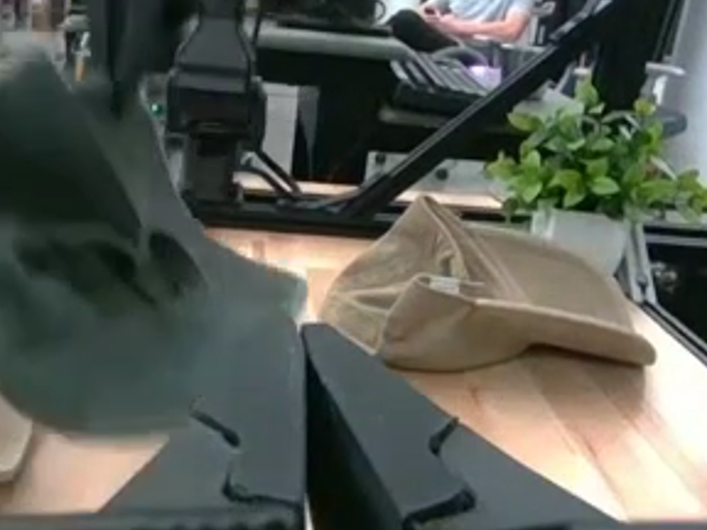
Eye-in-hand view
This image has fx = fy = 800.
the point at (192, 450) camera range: 0.069 meters
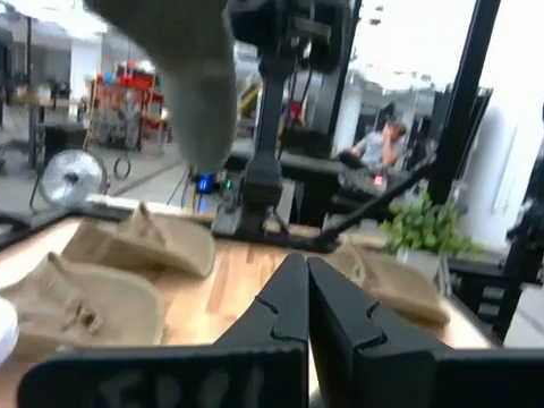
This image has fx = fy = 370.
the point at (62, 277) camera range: 0.391 meters
